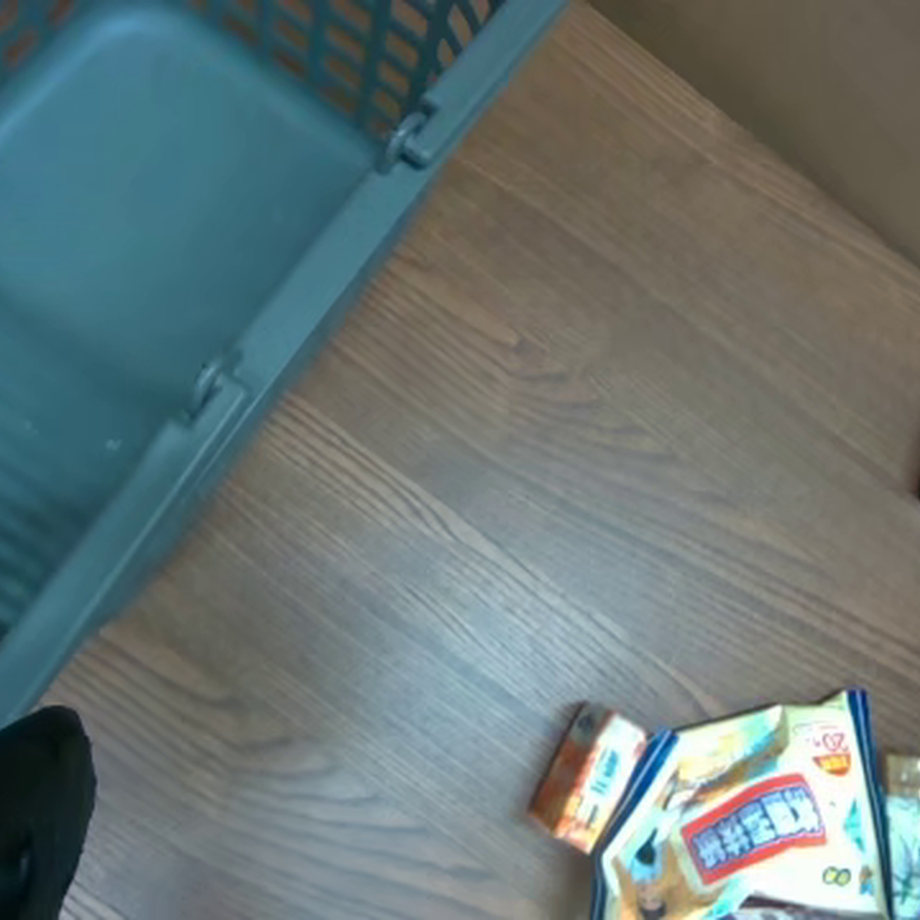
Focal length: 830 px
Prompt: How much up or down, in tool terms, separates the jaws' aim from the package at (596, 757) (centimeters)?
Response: down by 29.1 centimeters

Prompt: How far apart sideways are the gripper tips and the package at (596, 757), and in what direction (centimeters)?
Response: right by 4.8 centimeters

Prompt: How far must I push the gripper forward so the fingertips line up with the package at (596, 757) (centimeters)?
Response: approx. 28.5 centimeters

